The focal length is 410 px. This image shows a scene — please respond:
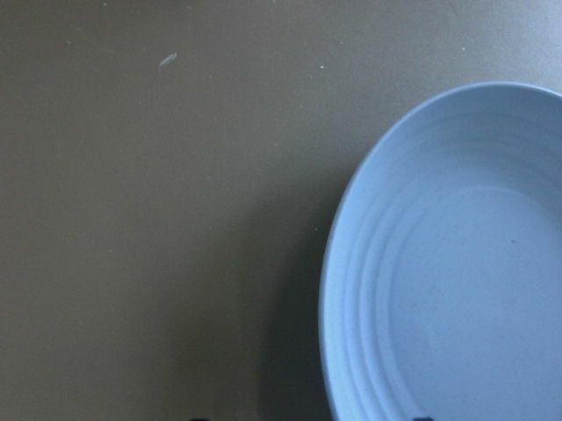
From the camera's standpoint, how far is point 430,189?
7.94 inches

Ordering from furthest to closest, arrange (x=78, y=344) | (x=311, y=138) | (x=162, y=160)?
(x=311, y=138) → (x=162, y=160) → (x=78, y=344)

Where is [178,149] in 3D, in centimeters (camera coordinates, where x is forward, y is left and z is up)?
(17.6, 4.4, 2.7)

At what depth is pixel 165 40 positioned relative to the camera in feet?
0.60

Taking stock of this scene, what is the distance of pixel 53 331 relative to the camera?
150 millimetres

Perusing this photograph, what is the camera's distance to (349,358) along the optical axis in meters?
0.17

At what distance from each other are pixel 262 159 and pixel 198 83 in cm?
4.4

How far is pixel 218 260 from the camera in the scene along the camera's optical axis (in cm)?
17.2

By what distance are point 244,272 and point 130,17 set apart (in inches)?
4.84

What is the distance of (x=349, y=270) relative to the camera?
17.4 cm

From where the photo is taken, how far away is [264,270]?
17.7 cm

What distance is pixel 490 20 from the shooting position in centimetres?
24.5

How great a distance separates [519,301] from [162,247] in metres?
0.18

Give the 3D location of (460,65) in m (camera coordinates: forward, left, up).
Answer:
(0.231, -0.102, 0.084)

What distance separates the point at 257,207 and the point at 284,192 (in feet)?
0.05

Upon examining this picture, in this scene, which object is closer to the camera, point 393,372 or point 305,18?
point 393,372

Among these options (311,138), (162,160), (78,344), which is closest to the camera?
(78,344)

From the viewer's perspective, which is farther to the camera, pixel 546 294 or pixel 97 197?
pixel 546 294

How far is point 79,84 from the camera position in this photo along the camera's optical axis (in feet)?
0.55

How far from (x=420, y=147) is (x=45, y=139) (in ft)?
0.54

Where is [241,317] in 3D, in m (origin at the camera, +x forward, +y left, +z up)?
(0.171, 0.017, -0.044)

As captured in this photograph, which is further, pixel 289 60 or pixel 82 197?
pixel 289 60

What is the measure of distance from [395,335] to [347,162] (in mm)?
83
